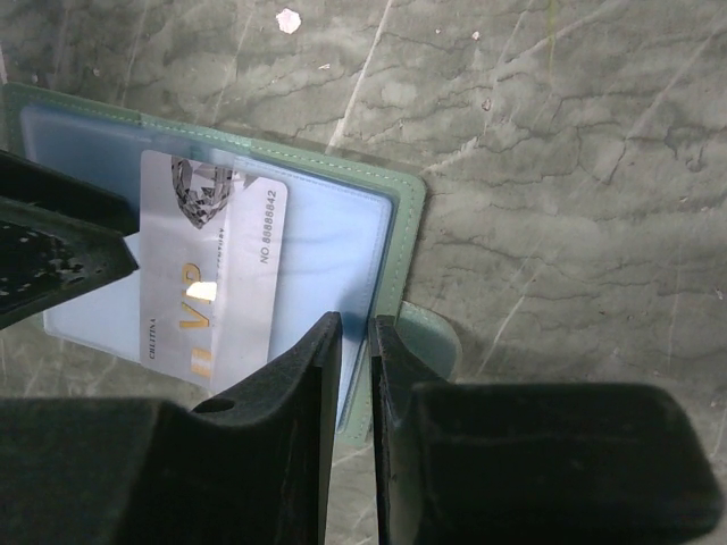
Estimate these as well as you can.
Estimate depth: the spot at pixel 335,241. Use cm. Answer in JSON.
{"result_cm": 14.4}

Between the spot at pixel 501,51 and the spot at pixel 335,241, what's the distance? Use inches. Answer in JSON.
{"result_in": 2.9}

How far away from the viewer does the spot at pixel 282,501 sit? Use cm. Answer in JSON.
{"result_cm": 6.2}

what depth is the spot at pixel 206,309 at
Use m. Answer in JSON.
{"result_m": 0.163}

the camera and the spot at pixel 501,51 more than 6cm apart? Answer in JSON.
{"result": true}

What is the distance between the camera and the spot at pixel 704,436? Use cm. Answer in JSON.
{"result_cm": 13.7}

